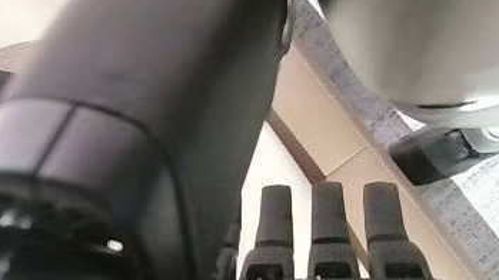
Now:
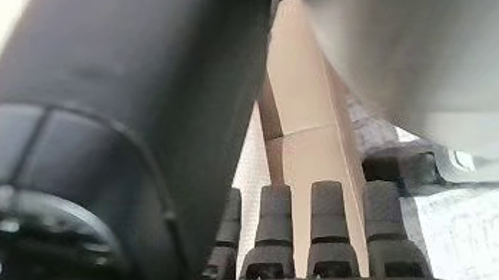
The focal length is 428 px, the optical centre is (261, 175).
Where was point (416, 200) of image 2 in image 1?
[453, 178]
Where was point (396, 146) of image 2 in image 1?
[413, 137]
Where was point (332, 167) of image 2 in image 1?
hidden
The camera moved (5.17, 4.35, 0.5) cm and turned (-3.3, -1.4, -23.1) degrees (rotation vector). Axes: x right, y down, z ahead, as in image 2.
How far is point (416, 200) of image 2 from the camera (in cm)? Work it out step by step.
Match in image 1: (453, 178)
Lens distortion: small
Without the rotation = (453, 178) rotated by (3.3, 1.4, 23.1) degrees = (453, 232)
Shift in x = 453 − 416 = 37 px
Pixels from centre = 453 − 261 = 192 px
Depth = (focal length × move right − pixels from centre × move ahead) ÷ shift = (428 × 5.17 − 192 × 0.5) ÷ 37 = (2212.76 − 96) ÷ 37 = 2116.76 ÷ 37 = 57.2 cm
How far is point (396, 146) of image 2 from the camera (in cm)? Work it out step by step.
Match in image 1: (413, 137)
Lens distortion: small
Without the rotation = (413, 137) rotated by (3.3, 1.4, 23.1) degrees = (433, 178)
Shift in x = 433 − 396 = 37 px
Pixels from centre = 433 − 261 = 172 px
Depth = (focal length × move right − pixels from centre × move ahead) ÷ shift = (428 × 5.17 − 172 × 0.5) ÷ 37 = (2212.76 − 86) ÷ 37 = 2126.76 ÷ 37 = 57.5 cm
